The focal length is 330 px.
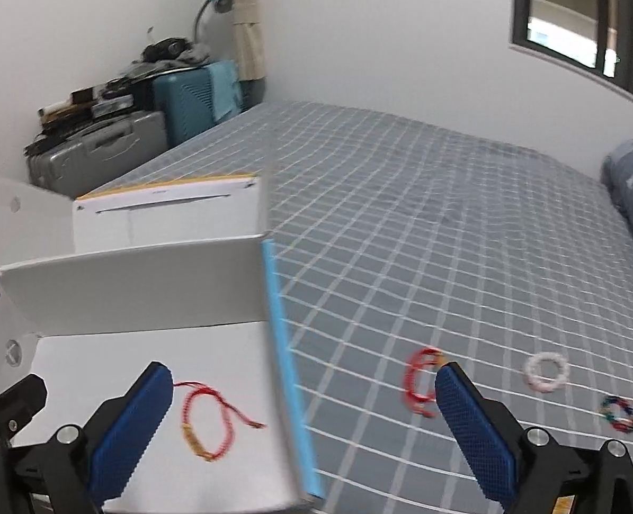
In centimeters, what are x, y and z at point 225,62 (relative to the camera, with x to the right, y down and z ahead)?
(-34.7, -77.2, 108.3)

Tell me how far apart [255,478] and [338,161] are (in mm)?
781

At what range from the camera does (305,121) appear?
42.33 inches

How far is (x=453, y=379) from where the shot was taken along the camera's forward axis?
9.6 cm

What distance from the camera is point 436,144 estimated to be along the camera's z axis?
38.34 inches

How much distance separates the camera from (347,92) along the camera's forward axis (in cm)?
115.8

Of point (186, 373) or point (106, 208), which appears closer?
point (186, 373)

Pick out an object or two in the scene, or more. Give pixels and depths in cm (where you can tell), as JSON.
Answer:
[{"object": "multicoloured bead ring", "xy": [618, 412]}, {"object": "gold charm", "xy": [209, 422], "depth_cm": 26.8}, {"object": "white bead ring", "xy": [546, 370]}, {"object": "grey checked bedspread", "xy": [431, 228], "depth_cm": 60.5}]

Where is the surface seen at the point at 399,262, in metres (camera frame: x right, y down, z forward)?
(0.130, 0.008, 0.503)

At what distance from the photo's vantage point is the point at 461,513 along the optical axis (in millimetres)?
198

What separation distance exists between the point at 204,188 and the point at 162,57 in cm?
82.8

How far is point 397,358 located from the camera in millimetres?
342

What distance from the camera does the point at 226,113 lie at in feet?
3.809

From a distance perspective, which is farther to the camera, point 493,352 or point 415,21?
point 415,21

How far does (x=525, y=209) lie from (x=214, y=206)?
2.430 feet

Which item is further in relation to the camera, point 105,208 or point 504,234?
point 504,234

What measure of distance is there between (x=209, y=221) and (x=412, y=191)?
1.560 ft

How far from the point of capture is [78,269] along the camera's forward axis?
27.1cm
